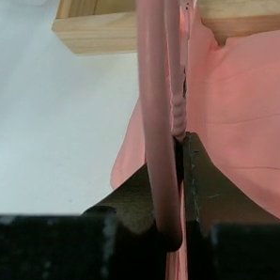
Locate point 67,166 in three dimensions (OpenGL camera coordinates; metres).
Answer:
(-0.076, -0.027, -0.404)

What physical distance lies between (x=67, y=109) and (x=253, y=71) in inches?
8.77

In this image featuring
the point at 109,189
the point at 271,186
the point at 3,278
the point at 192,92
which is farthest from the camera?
the point at 109,189

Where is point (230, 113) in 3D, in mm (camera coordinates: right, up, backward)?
(76, 22, -301)

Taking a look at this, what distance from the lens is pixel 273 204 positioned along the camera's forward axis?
261 millimetres

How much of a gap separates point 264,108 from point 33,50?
321 mm

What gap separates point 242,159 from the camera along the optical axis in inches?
11.08

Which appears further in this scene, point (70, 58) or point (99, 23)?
point (70, 58)

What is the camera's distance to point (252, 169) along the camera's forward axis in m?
0.28

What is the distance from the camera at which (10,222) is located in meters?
0.04

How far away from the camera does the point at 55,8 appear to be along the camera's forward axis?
19.29 inches

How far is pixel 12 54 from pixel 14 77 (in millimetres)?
36

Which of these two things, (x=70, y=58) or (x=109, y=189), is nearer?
(x=109, y=189)

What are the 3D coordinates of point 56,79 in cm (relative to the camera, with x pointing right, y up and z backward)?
(-9.8, 7.2, -44.9)

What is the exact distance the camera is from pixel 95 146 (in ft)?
1.31

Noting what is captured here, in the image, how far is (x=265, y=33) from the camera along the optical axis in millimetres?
300

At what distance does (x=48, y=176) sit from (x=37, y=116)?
0.08m

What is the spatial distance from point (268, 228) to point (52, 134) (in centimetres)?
40.3

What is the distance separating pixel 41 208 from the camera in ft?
1.32

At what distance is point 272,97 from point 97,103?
206 mm

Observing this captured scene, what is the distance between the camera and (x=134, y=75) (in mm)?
408

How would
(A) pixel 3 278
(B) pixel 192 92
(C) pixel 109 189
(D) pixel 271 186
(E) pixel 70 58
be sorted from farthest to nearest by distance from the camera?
(E) pixel 70 58, (C) pixel 109 189, (B) pixel 192 92, (D) pixel 271 186, (A) pixel 3 278

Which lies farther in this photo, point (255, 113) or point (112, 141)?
point (112, 141)
